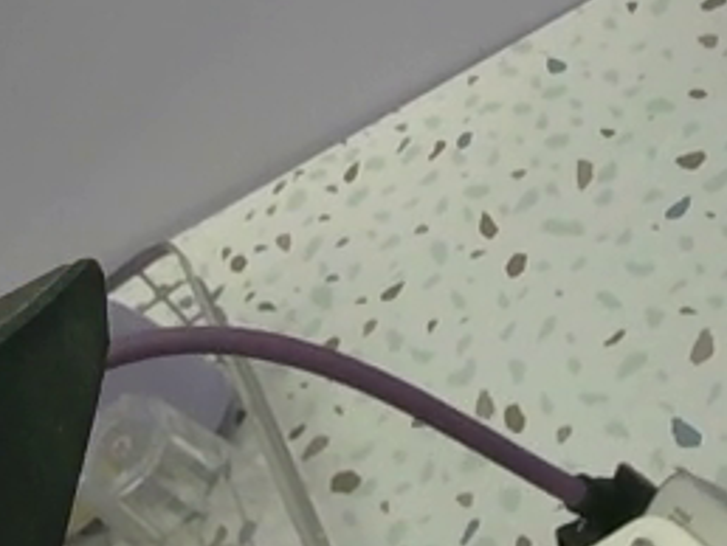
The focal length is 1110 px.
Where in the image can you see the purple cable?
[364,378]

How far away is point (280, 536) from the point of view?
0.692 meters

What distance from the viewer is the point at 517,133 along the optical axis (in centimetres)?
79.5

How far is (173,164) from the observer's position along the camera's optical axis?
887 mm

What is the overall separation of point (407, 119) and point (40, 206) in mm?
298

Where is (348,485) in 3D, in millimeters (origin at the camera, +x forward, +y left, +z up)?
(687, 8, -127)

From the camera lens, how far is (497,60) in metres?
0.854

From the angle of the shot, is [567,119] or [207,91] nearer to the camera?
[567,119]

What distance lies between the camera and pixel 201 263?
2.904 ft

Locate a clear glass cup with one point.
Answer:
[150,474]

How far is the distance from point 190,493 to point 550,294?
25.3 centimetres

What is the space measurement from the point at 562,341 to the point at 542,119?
0.637 ft

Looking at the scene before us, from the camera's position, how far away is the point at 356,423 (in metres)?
0.713

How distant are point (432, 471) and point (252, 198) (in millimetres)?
323

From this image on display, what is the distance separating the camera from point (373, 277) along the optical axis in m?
0.782

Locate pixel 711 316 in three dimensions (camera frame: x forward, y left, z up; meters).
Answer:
(0.627, -0.199, -0.025)

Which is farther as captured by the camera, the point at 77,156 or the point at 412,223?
the point at 77,156

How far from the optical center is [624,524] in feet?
0.930

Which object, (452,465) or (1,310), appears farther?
(452,465)
